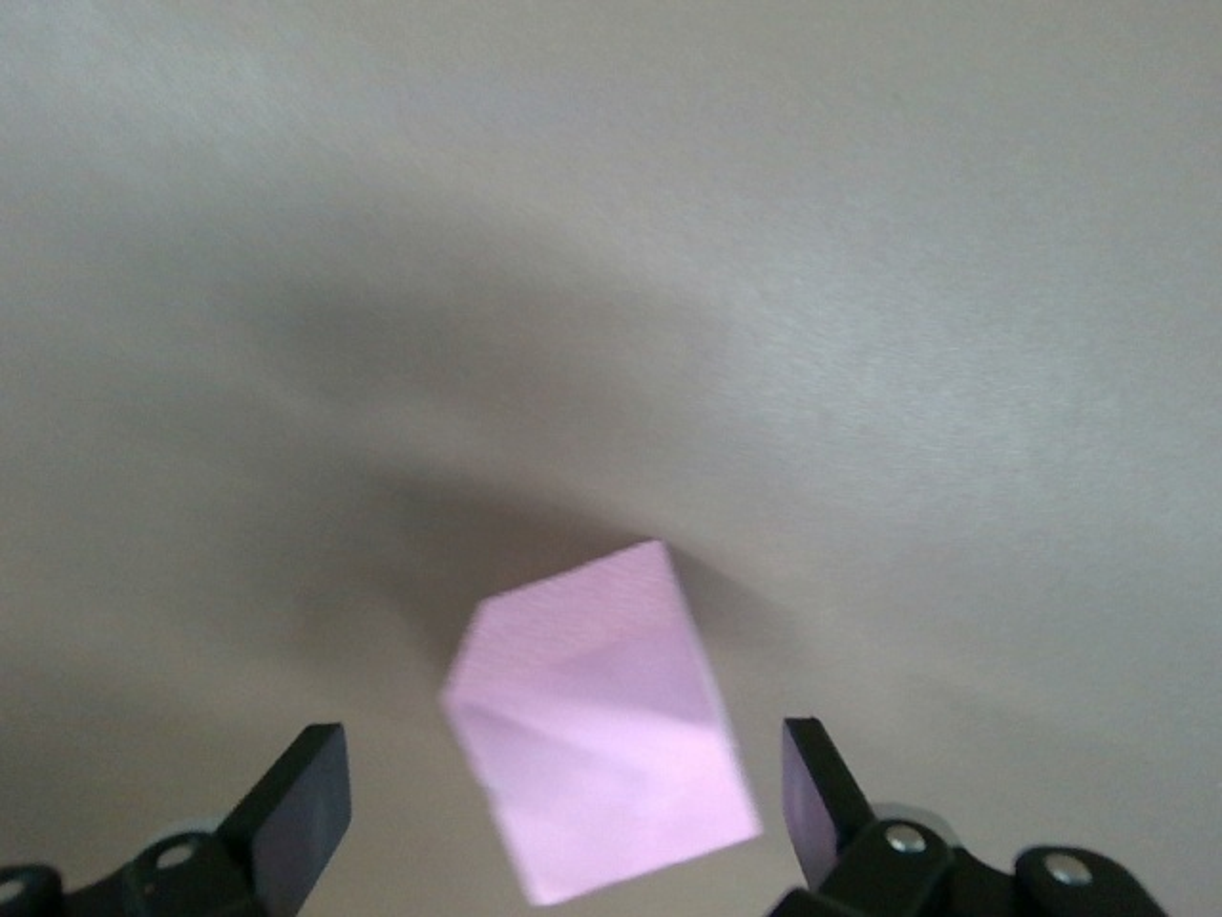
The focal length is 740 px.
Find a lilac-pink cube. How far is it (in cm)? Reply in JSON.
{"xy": [579, 698], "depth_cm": 17.1}
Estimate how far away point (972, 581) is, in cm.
22.4
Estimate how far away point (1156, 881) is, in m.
0.242
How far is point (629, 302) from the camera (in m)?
0.211
